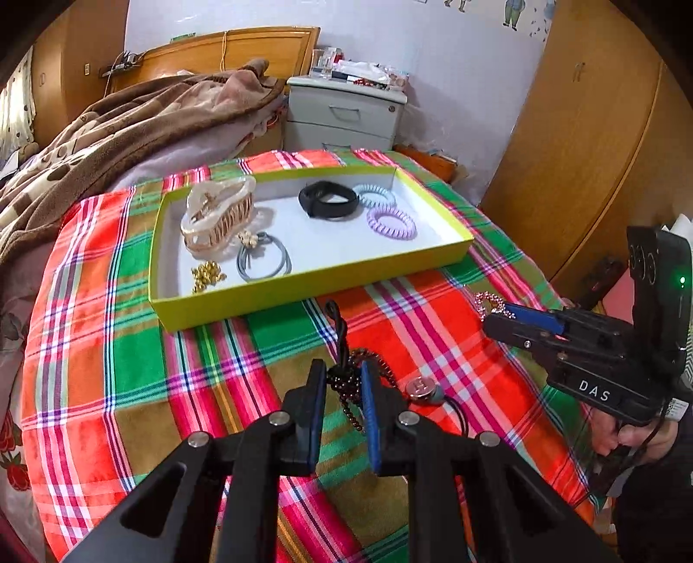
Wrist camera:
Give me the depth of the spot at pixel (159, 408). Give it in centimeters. ~12 centimeters
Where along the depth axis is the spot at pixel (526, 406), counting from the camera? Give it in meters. ~0.17 meters
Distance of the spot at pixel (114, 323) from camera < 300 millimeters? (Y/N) Y
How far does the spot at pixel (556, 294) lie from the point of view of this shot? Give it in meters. ~0.27 meters
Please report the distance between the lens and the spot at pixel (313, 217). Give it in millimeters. ~260 millimeters
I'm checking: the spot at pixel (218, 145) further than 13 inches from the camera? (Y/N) Y
